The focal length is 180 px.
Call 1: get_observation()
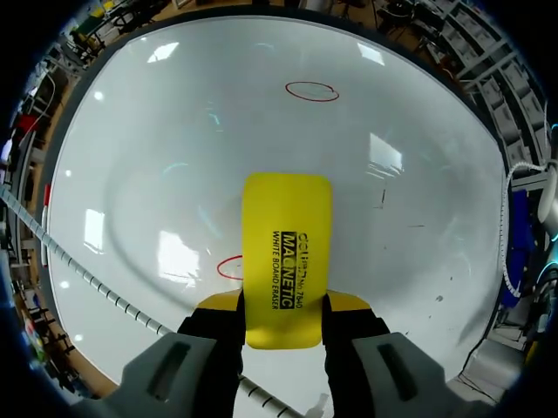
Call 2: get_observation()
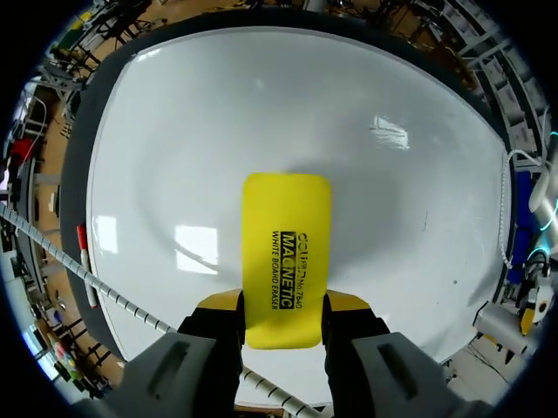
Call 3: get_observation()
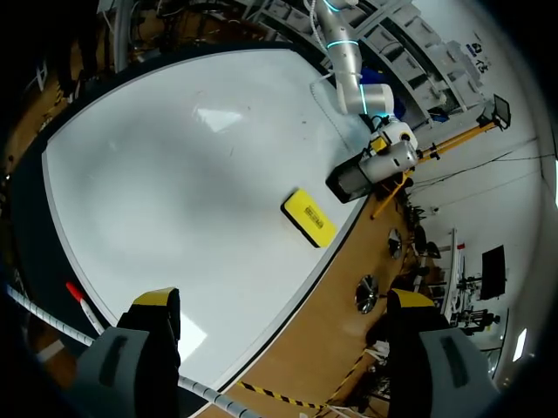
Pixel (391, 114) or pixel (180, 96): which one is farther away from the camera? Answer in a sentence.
The farther one is pixel (391, 114).

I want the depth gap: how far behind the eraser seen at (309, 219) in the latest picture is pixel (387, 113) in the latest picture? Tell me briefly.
Roughly 82 millimeters.

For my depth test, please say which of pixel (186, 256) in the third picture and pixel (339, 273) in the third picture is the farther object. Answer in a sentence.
Pixel (339, 273) in the third picture sits farther back.

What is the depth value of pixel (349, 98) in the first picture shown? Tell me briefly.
Looks like 139 millimeters.

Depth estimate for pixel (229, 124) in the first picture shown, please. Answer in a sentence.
The depth is 128 millimeters.

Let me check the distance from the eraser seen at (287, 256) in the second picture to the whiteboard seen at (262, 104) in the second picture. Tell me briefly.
roughly 145 millimeters

